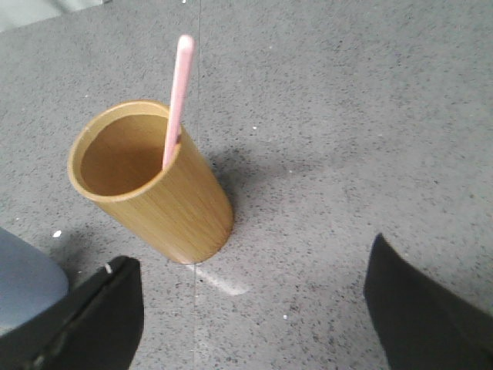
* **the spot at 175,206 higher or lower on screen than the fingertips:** Higher.
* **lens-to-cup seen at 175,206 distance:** 0.260 m.
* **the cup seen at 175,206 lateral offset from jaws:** Left: 0.051 m.
